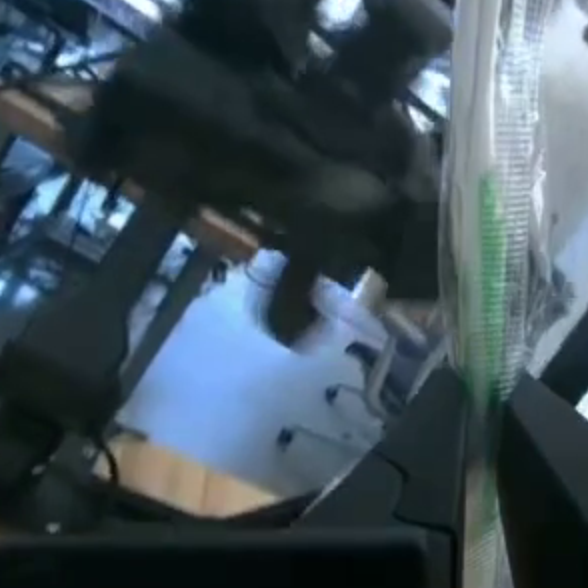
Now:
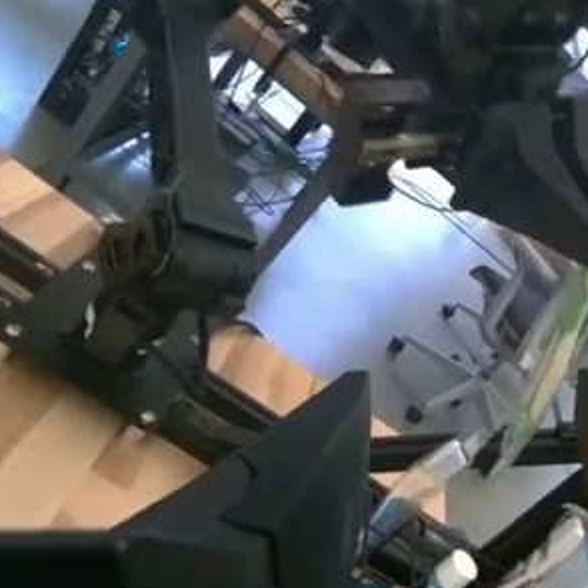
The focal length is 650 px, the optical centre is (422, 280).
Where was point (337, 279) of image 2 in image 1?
[213, 382]
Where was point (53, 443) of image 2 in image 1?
out of view
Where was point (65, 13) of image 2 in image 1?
out of view
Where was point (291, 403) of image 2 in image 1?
[188, 495]
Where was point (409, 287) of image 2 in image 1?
[289, 376]
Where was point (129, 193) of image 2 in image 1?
out of view
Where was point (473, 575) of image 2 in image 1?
out of view
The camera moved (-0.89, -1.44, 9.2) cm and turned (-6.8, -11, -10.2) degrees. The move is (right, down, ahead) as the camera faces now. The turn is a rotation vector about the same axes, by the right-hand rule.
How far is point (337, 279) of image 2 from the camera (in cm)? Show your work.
In image 1: (213, 382)
Lens distortion: small
With the camera's turn undone = (213, 382) rotated by (6.8, 11, 10.2) degrees = (338, 276)
Disparity in y = 276 - 279 = -3 px, too small to triangulate
Depth by eye ≈ 279.6 cm
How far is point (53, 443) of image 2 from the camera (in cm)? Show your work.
In image 1: out of view, so can't triangulate
Depth by eye ≈ 42.3 cm
